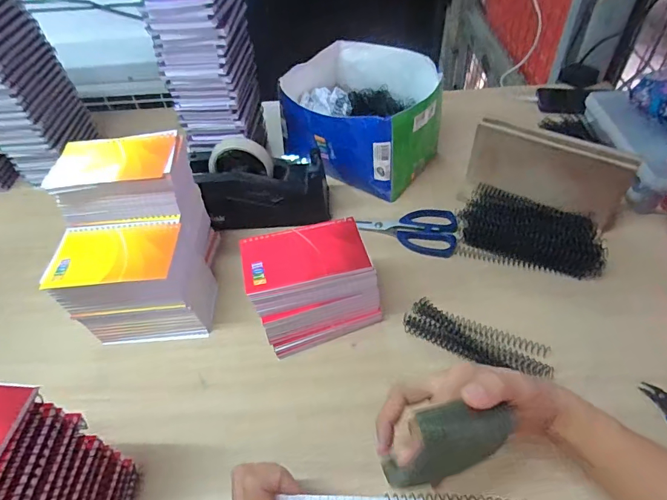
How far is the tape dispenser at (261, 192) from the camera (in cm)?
59.0
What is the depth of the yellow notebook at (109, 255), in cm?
44.9
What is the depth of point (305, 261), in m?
0.436
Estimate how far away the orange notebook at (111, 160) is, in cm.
47.9
